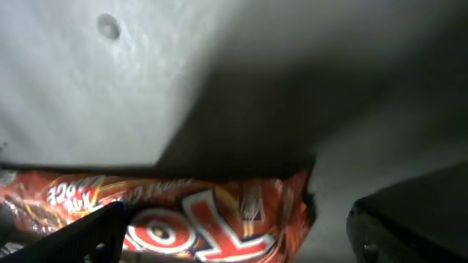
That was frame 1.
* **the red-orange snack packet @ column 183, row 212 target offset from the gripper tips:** Left by 18 millimetres, up by 7 millimetres, back by 6 millimetres
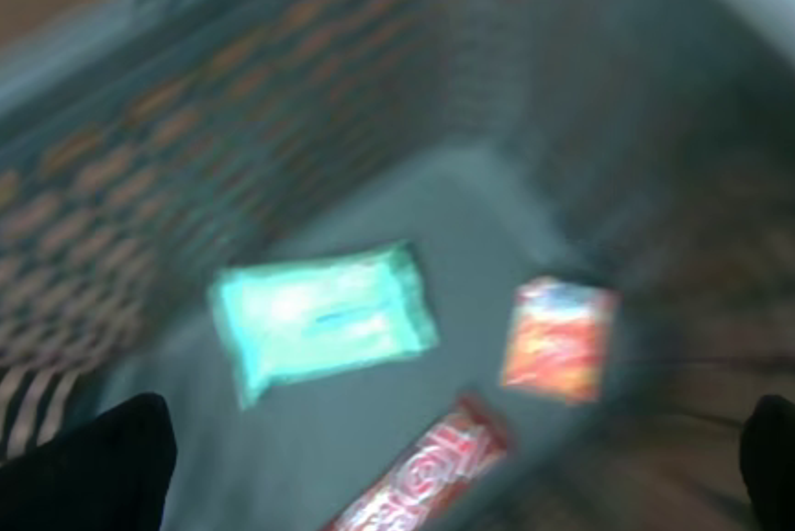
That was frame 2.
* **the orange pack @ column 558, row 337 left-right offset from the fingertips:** Right by 74 millimetres
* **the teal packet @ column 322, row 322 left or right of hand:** Left
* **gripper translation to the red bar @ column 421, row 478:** Left by 20 millimetres, down by 255 millimetres, forward by 206 millimetres
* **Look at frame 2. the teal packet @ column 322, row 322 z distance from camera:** 416 millimetres
